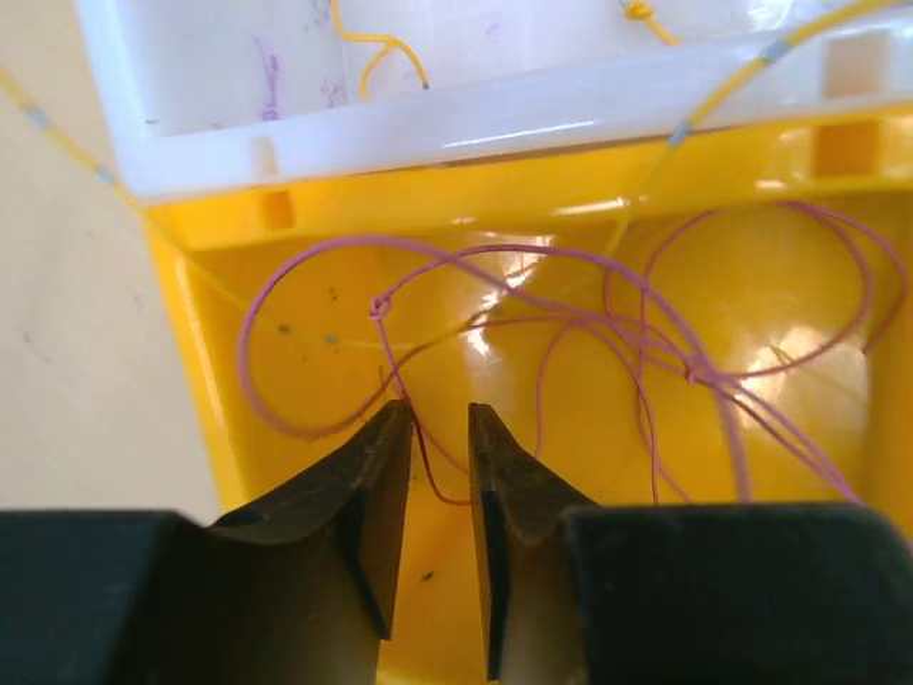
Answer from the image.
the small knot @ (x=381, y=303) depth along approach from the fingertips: 4.3 cm
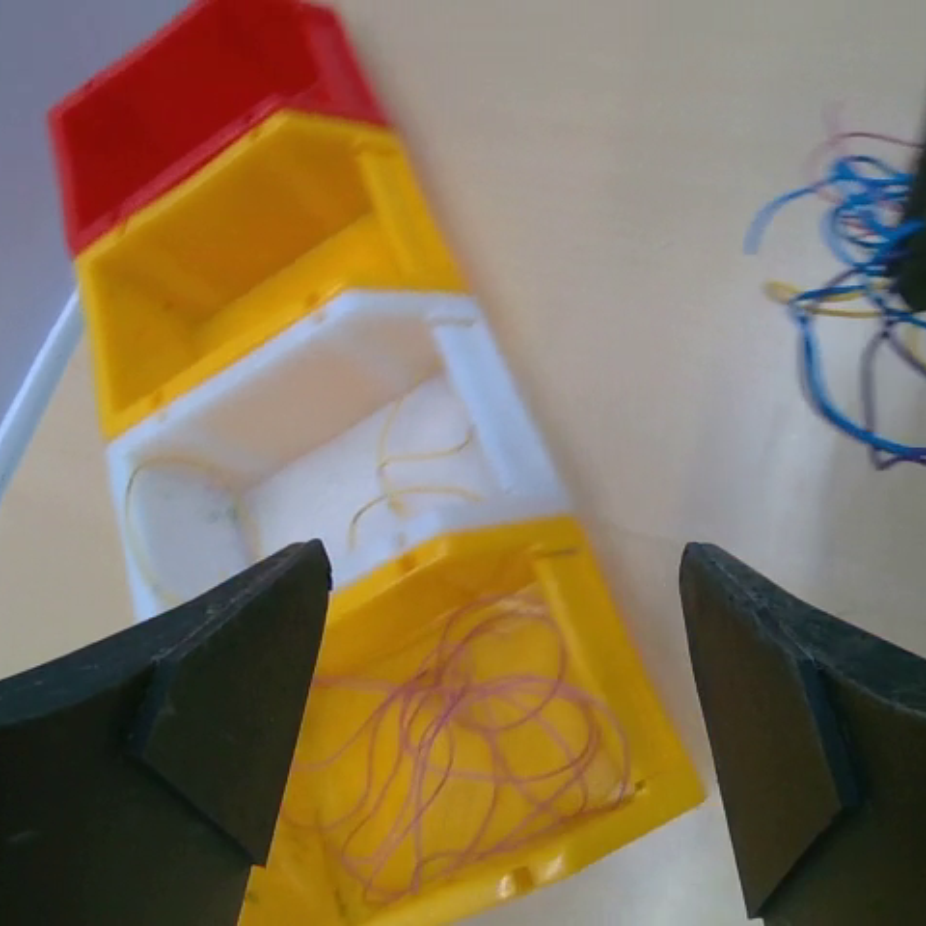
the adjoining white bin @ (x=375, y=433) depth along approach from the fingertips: 18.3 cm
